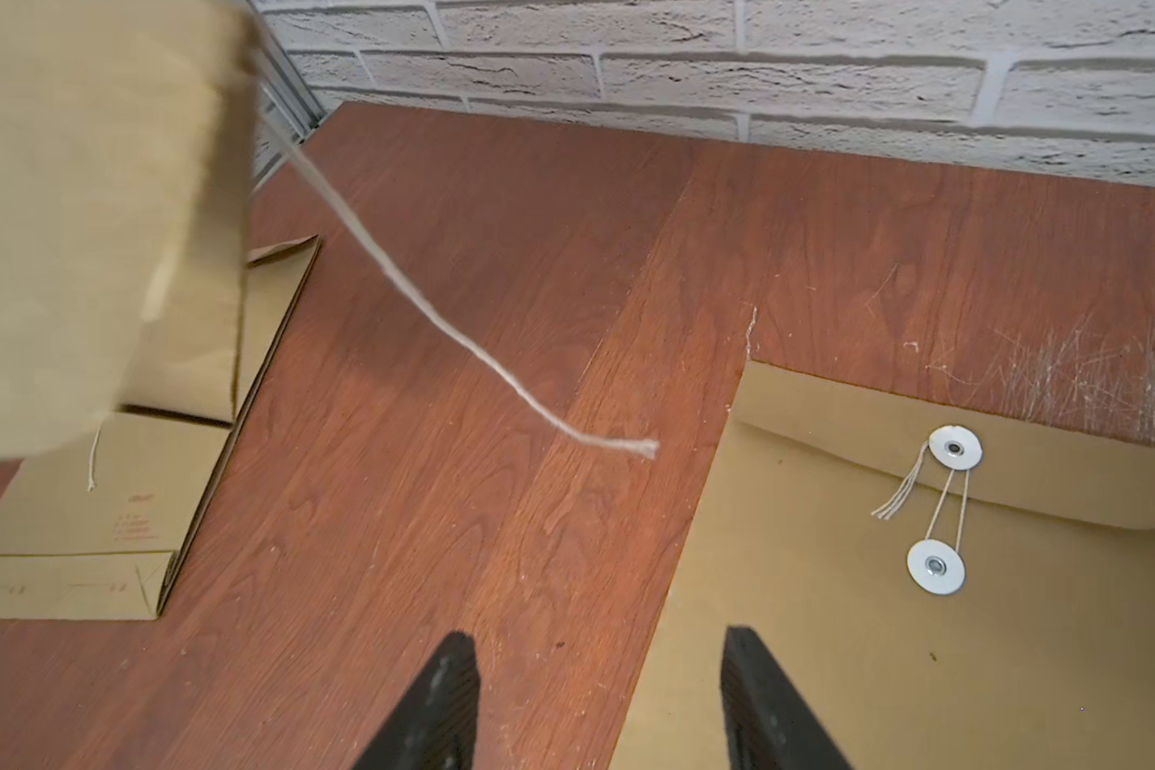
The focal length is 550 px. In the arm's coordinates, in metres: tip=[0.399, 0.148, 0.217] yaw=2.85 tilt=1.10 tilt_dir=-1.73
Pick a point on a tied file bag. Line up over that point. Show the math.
Tied file bag: at (990, 676)
Spot straight below the gripper: (711, 734)
Offset right in the picture ~ 0.121 m
Offset up in the picture ~ 0.020 m
Picture right, in the arm's axes = (cos(yaw), sin(yaw)) = (cos(2.85), sin(2.85)) = (-0.958, 0.287)
Picture up, in the arm's axes = (-sin(yaw), cos(yaw)) = (-0.287, -0.958)
Move = offset right * picture right + offset up * picture up = 0.121 * (-0.958, 0.287) + 0.020 * (-0.287, -0.958) = (-0.122, 0.016) m
New position = tip + move = (0.399, 0.148) + (-0.122, 0.016) = (0.277, 0.164) m
Length of the move = sqrt((-0.122)**2 + 0.016**2) = 0.123 m
Lined up already (within 0.02 m)? 0.123 >= 0.02, so no
